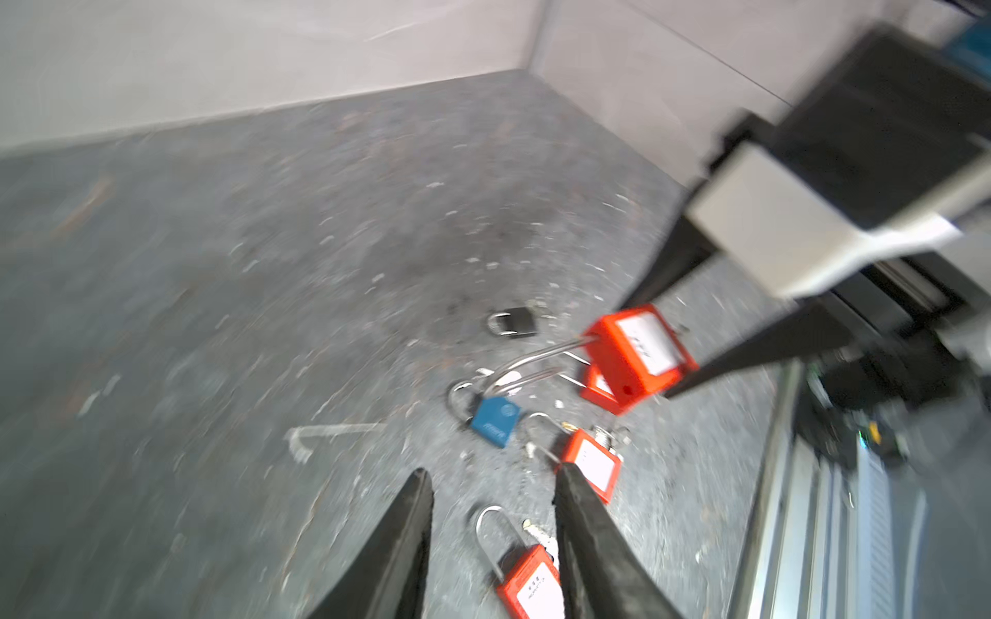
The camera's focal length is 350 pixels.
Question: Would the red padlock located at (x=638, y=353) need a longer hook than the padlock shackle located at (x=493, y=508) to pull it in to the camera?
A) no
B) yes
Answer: A

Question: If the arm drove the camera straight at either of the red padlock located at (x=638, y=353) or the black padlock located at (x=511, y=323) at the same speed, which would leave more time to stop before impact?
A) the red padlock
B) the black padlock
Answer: B

